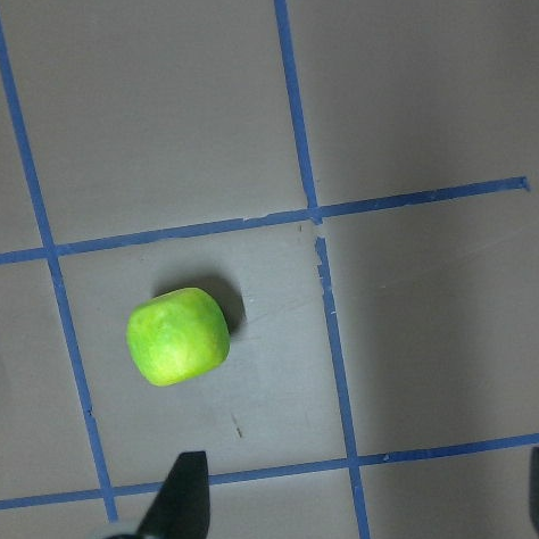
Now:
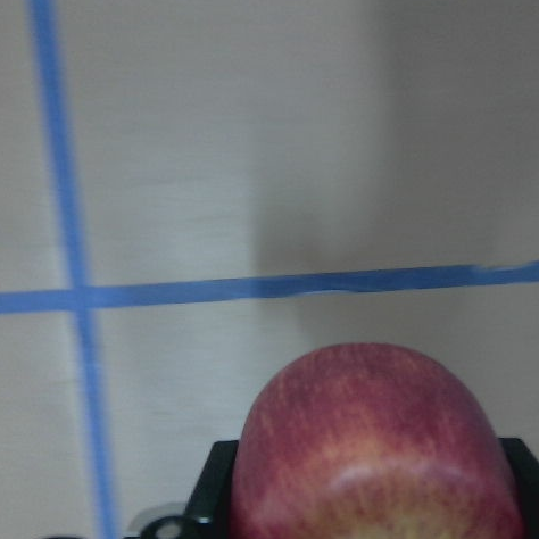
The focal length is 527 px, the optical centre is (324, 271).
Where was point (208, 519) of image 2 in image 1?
on the gripper
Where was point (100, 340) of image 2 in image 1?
[62, 272]
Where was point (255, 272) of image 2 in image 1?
[131, 231]
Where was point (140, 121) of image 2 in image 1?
[71, 163]
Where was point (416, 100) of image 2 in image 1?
[197, 140]
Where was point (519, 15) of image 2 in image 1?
[238, 96]
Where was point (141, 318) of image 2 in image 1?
[81, 259]
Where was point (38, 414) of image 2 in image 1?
[35, 314]
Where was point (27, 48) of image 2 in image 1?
[18, 135]
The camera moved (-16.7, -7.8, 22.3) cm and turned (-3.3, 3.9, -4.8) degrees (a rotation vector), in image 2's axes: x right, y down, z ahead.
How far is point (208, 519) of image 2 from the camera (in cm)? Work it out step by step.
Same point in image 1: it moves with the camera, so can't triangulate
Depth ≈ 11.5 cm
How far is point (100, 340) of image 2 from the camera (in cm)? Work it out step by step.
Same point in image 1: (62, 272)
Lens distortion: small
Corrected for the turn = (62, 272) rotated by (3.3, -3.9, 4.8) degrees = (17, 217)
Disparity in y = 217 - 340 = -123 px
Pixels from centre = 217 - 271 = -54 px
Depth = (focal length * move down - pixels from centre * move ahead) / disparity = (527 * (-7.8) - (-54) * 22.3) / (-123) = (-4110.6 - (-1204.2)) / (-123) = -2906.4 / (-123) = 23.6 cm
